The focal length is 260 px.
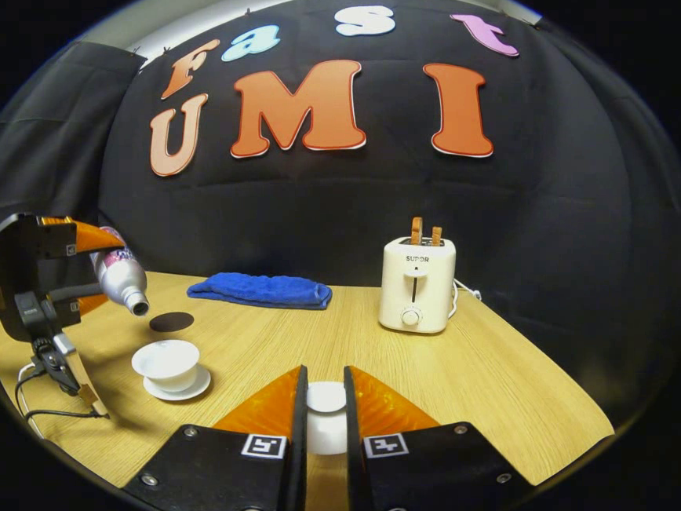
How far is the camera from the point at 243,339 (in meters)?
0.382

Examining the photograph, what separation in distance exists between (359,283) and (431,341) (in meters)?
0.320

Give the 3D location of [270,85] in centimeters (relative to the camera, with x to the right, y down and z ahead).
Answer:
(-18.1, -53.2, 51.8)

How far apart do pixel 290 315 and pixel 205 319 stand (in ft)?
0.590

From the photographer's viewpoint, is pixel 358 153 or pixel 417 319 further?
pixel 358 153

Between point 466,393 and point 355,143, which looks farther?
point 355,143

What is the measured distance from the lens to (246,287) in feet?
1.905

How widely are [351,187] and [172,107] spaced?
2.499 ft

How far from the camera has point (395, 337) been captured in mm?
391

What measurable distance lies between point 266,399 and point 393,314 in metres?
0.327

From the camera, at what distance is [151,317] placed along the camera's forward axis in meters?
0.415

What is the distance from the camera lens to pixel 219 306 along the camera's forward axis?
51.9 centimetres

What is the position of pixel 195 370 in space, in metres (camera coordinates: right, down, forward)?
(-0.159, 0.146, 0.216)

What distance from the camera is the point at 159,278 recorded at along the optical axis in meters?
0.700

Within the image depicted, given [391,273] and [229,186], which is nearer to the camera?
[391,273]

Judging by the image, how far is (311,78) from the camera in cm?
48.8

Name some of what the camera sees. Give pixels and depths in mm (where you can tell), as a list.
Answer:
- folded blue cloth [260,290]: 566 mm
- bottle [120,279]
- cream toaster [416,285]: 372 mm
- white teacup lid [325,422]
- wooden table [485,379]: 243 mm

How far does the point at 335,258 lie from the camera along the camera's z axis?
63.9cm
